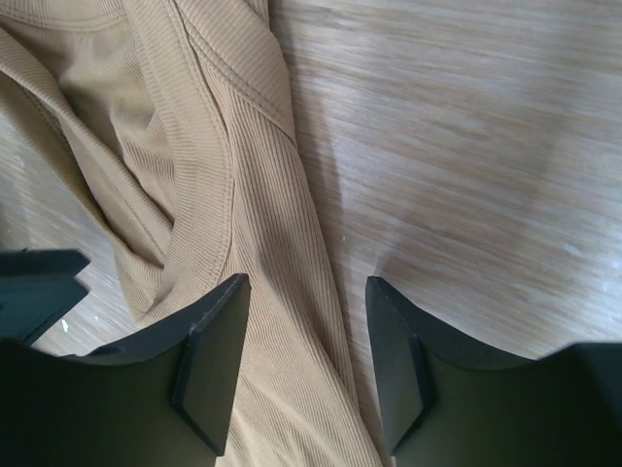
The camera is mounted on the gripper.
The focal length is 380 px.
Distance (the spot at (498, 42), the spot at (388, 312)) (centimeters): 7.9
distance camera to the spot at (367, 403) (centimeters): 18.0
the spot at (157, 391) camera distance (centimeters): 6.1
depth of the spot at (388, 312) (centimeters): 10.3
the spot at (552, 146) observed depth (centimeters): 10.4
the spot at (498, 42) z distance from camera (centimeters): 10.2
